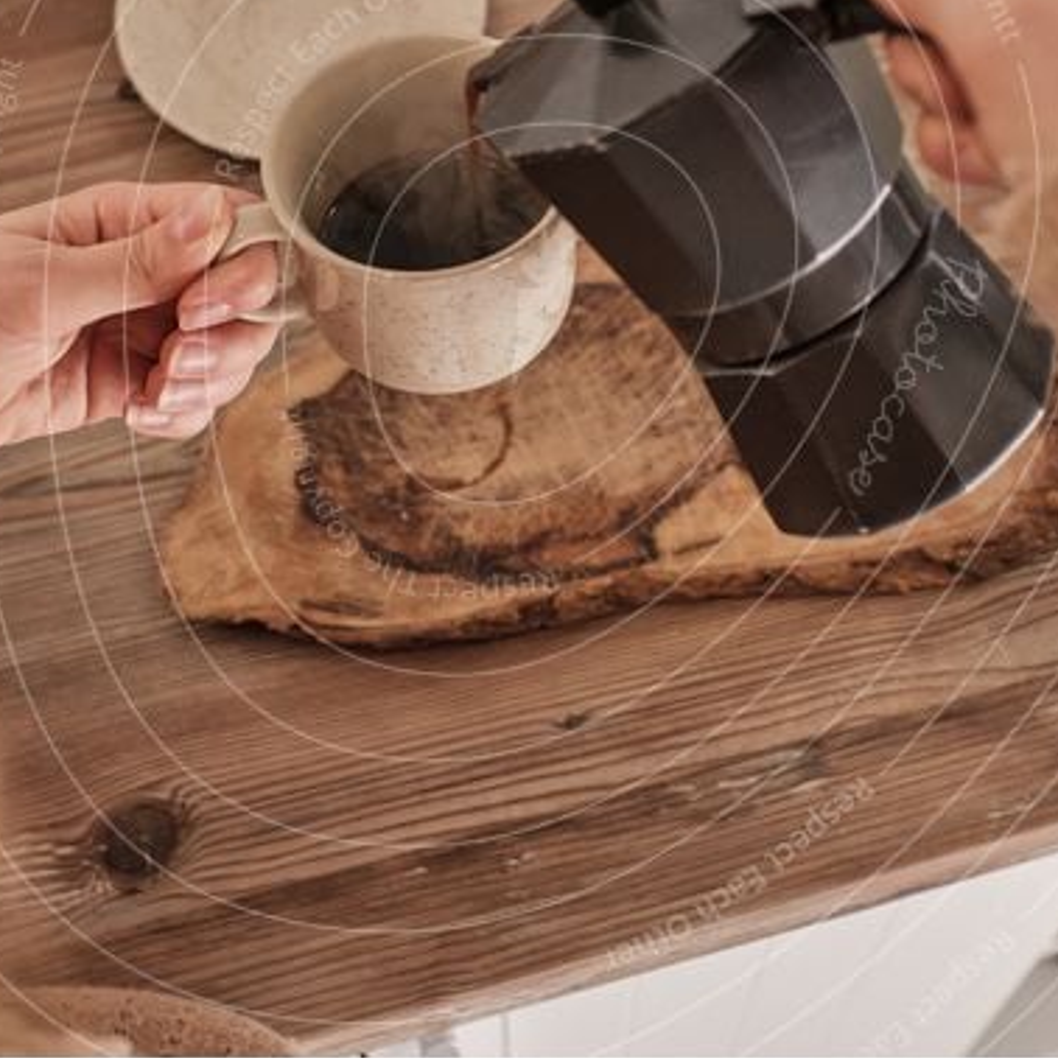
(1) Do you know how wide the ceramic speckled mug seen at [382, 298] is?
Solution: 81 millimeters
